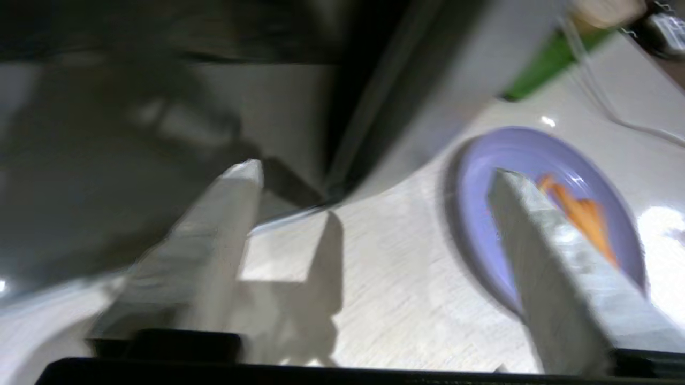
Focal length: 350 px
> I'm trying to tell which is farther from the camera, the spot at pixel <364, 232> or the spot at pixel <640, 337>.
spot at pixel <364, 232>
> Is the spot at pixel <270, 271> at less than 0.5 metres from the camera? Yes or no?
Yes
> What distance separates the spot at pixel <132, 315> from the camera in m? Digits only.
0.07
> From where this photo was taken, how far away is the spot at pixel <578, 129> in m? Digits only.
0.42
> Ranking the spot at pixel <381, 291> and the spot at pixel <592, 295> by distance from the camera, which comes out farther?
spot at pixel <381, 291>
